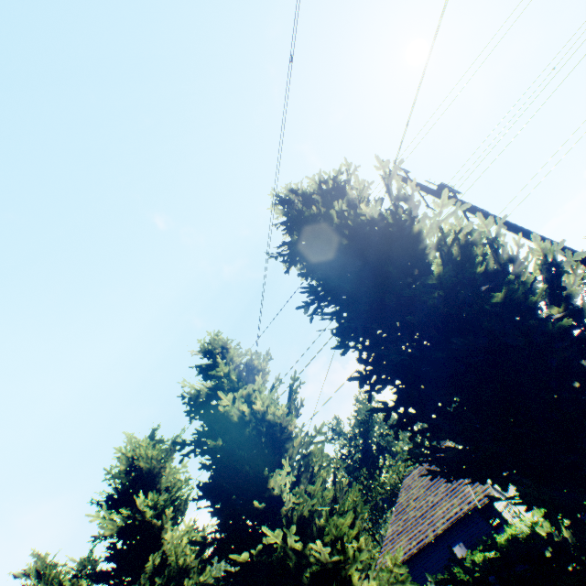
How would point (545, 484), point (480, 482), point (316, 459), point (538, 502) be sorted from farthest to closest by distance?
point (316, 459)
point (545, 484)
point (480, 482)
point (538, 502)

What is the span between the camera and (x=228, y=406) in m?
6.98

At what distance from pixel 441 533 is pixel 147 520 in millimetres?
21270

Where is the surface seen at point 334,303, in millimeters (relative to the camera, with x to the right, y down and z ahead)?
(934, 236, 6570)

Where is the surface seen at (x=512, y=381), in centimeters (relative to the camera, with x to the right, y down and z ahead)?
(254, 102, 339)

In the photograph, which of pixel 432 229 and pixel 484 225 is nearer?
pixel 484 225

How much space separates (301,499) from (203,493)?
7.85 feet

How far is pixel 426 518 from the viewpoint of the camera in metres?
22.4

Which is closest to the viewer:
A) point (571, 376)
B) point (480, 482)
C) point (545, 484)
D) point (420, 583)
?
point (571, 376)

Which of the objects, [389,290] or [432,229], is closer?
[389,290]

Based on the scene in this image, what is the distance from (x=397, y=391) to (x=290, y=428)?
12.4 ft

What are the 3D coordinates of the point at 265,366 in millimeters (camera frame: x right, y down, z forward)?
(-840, 2217, 8812)

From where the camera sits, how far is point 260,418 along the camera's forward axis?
6949mm

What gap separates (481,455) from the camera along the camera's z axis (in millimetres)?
4094

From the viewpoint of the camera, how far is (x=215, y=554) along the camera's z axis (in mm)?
5934

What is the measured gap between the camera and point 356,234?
560 cm

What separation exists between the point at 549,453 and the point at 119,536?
37.3 ft

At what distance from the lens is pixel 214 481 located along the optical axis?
22.3 feet

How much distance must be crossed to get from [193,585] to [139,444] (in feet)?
16.9

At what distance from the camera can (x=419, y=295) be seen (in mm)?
4383

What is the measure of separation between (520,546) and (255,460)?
16.2ft

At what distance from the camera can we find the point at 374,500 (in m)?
67.8

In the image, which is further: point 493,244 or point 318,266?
point 318,266
